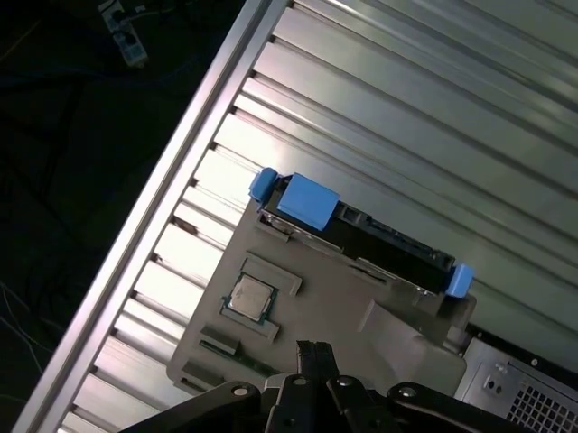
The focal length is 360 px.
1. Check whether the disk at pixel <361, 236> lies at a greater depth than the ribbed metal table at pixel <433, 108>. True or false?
false
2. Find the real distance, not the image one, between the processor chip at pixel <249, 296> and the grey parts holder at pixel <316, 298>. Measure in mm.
61
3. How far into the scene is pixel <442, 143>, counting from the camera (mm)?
342
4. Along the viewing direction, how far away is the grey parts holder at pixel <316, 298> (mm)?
328
